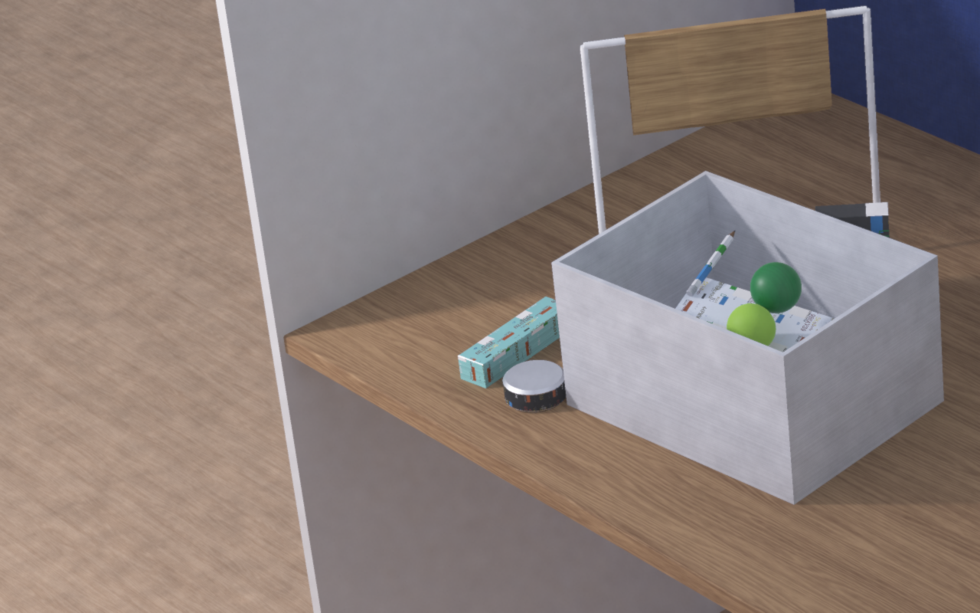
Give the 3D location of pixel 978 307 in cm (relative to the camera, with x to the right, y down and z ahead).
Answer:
(66.9, 0.2, 467.5)

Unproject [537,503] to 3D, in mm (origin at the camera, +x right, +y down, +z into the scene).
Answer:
(72, 302, 5259)

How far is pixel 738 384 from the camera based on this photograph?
428.8 cm

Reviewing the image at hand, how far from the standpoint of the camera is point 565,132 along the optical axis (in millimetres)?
5026

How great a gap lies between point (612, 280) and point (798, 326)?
264mm

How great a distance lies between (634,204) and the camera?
5025 millimetres

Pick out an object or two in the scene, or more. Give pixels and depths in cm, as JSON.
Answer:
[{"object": "pencil", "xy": [710, 264], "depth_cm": 452.8}, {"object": "can", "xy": [534, 386], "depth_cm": 455.2}]

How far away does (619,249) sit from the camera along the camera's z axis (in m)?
4.540

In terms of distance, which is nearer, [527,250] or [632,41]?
[632,41]

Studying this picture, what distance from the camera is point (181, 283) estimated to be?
22.207ft

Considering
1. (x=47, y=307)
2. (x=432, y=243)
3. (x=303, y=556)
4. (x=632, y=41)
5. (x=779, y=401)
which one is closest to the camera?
(x=779, y=401)

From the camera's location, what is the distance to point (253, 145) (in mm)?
4652

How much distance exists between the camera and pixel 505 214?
5.005 meters

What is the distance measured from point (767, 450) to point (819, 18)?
2.163 ft

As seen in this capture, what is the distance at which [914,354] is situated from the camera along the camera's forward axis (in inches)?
173.28

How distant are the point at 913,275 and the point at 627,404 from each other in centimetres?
41.6

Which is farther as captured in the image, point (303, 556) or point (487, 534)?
point (303, 556)

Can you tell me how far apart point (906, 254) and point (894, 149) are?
0.709 meters
